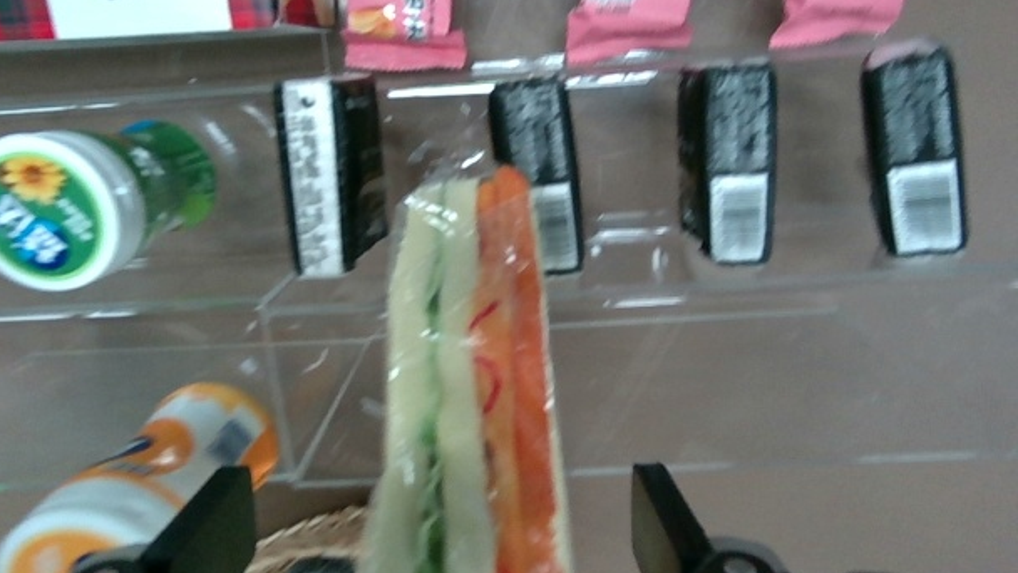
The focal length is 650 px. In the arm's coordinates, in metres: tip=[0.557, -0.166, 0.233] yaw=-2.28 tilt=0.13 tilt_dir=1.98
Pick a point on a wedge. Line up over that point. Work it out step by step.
Wedge: at (467, 418)
Spot straight below the gripper: (461, 412)
Offset right in the image ~ 0.001 m
Offset up in the image ~ -0.002 m
Image right, in the arm's axes = (cos(yaw), sin(yaw)) = (cos(-2.28), sin(-2.28)) = (-0.651, -0.759)
Image up, in the arm's axes = (-sin(yaw), cos(yaw)) = (0.759, -0.651)
Move = offset right * image right + offset up * image up = 0.001 * (-0.651, -0.759) + (-0.002) * (0.759, -0.651) = (-0.002, 0.001) m
Target = tip + move = (0.557, -0.166) + (-0.002, 0.001) = (0.555, -0.165) m
Length of the move = sqrt((-0.002)**2 + 0.001**2) = 0.002 m
Lined up already (within 0.02 m)? 0.002 < 0.02, so yes
